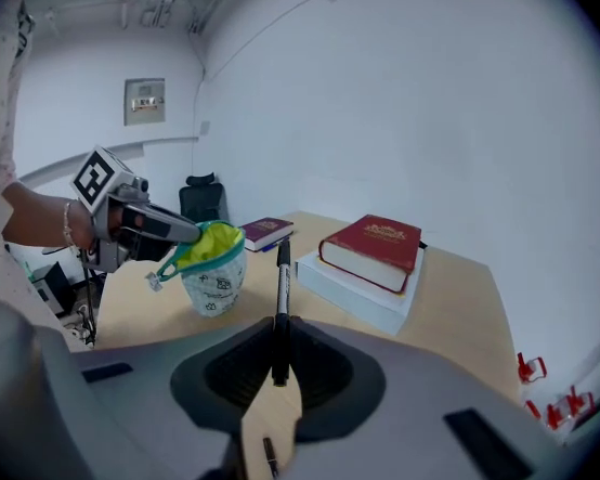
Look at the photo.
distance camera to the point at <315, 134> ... 30.4 in
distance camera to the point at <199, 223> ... 8.2 in
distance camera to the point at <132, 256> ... 7.2 in
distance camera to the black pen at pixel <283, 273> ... 5.4 in
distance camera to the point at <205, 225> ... 8.2 in
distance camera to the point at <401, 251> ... 11.4 in
